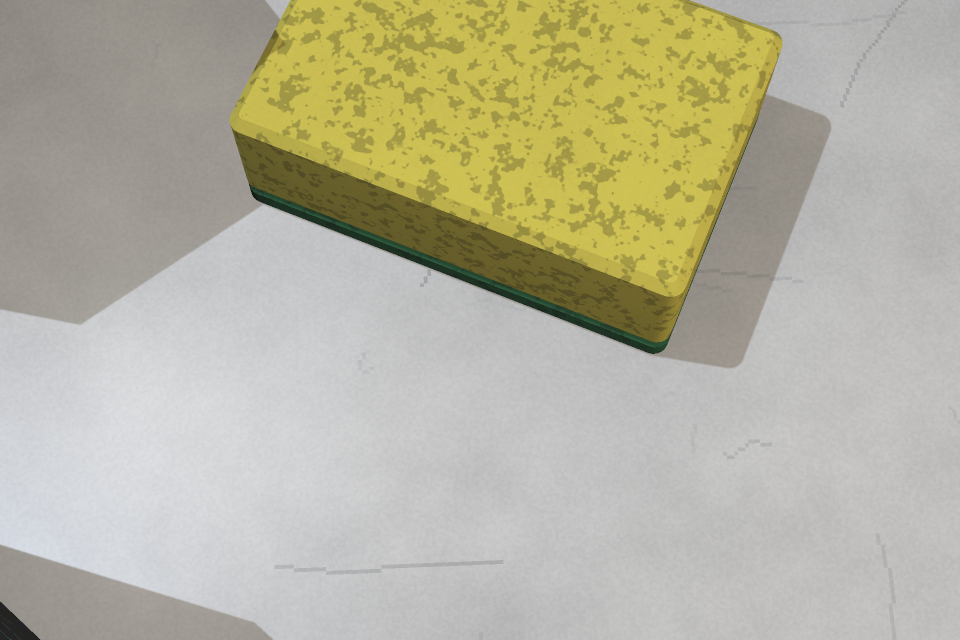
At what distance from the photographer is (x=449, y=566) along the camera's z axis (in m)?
0.32

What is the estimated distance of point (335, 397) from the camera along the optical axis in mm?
334

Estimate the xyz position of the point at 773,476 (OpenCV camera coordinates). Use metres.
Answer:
(0.057, 0.031, 0.329)

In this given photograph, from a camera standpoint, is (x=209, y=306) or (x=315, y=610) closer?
(x=315, y=610)

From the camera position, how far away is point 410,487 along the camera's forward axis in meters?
0.33

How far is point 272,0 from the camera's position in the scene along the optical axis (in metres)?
0.36

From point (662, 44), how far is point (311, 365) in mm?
94

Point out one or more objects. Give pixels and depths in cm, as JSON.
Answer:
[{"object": "sponge", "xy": [514, 141], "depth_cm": 31.5}]

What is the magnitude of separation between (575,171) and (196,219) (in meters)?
0.08

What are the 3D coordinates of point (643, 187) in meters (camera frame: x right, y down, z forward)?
(0.030, -0.025, 0.312)

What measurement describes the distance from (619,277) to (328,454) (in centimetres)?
6.9

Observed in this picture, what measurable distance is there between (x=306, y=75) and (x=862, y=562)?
0.14 metres

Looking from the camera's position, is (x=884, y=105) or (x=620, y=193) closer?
(x=620, y=193)

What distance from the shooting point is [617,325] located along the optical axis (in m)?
0.33

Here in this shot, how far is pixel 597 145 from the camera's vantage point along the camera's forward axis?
0.32 meters

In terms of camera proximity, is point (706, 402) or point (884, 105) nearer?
point (706, 402)

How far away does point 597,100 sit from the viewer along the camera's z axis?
1.043 ft

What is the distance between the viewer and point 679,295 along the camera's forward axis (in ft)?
1.01
